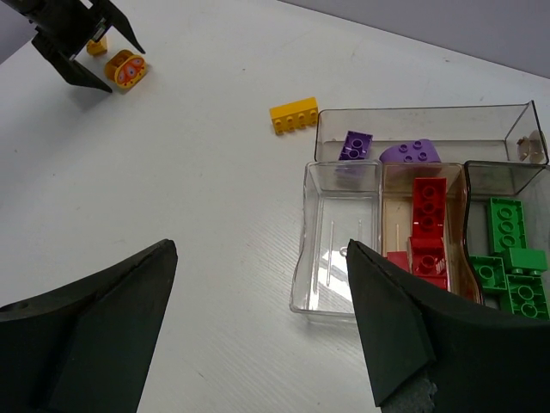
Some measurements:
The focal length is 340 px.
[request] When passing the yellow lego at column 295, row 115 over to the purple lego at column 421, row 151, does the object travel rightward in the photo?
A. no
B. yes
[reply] B
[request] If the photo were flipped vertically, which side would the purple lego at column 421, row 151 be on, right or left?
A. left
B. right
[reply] B
